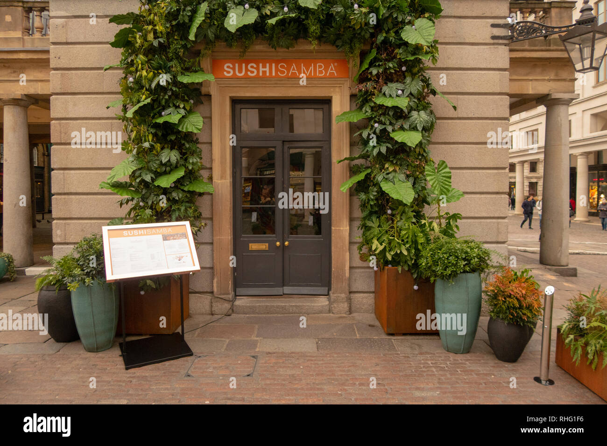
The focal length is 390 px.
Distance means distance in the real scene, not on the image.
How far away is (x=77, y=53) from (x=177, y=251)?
15.2 feet

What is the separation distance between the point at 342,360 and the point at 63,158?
6235mm

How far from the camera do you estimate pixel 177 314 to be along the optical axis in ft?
21.0

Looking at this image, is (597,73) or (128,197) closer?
(128,197)

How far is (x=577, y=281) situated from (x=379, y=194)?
280 inches

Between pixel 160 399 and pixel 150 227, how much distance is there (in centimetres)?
234

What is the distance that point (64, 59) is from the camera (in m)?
7.21

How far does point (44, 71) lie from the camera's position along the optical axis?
10289mm

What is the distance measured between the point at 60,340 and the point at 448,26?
27.5ft

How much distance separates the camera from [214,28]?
21.4 ft

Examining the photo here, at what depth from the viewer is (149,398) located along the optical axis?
14.0ft

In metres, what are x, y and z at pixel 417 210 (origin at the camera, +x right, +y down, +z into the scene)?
(1.93, -0.22, 6.58)

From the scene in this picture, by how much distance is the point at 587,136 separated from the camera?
29234 millimetres

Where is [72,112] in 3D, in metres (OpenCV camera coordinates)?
(-4.34, -2.07, 7.28)

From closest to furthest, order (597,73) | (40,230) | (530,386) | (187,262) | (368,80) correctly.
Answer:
(530,386) → (187,262) → (368,80) → (40,230) → (597,73)

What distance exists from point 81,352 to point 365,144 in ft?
17.8

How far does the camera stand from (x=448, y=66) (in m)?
7.20

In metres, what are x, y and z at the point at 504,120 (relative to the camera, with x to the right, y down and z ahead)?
(3.74, -1.91, 7.24)

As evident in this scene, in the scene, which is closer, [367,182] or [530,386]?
[530,386]

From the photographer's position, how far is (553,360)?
5.25 metres

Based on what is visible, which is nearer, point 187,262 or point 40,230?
point 187,262

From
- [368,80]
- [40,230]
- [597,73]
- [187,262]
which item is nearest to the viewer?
[187,262]
